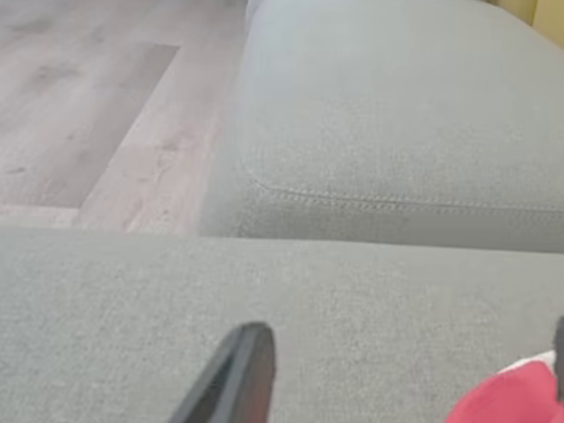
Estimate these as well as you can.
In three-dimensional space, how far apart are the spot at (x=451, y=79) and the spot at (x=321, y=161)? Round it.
11 in
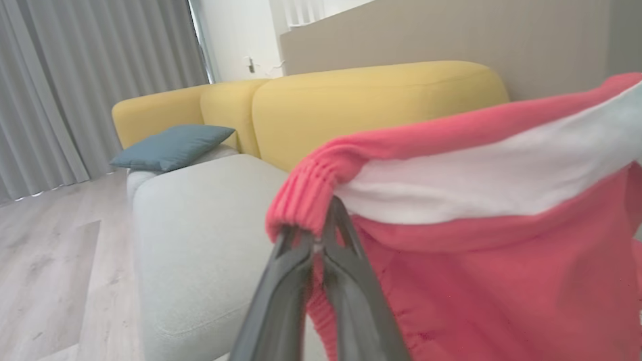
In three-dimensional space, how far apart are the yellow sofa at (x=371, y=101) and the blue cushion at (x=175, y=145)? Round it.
46 in
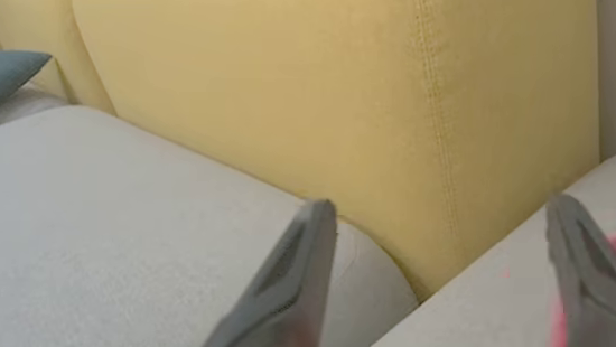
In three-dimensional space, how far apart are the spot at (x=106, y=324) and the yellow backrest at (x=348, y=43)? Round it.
13 in
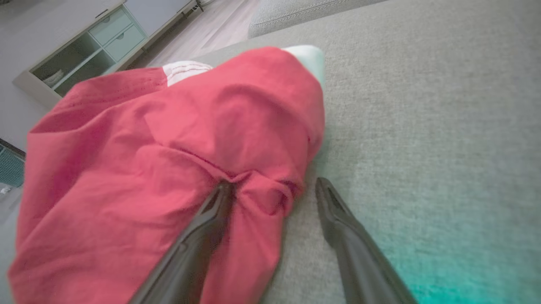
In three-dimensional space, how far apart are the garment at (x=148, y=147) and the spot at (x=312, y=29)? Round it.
8 in
